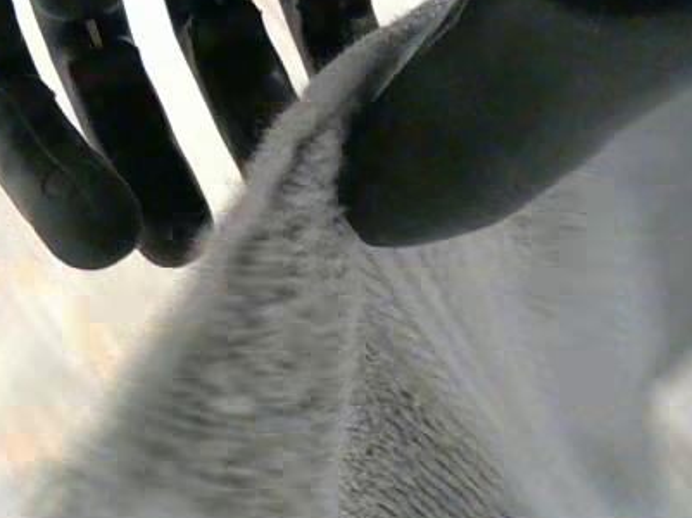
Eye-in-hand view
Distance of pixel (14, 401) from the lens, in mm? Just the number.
504
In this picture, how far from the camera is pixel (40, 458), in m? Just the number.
0.499
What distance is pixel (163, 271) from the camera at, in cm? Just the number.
54.7
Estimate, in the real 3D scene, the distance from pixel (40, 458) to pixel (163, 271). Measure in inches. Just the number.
6.8
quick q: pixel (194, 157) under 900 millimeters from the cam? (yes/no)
yes
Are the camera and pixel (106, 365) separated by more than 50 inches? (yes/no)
no
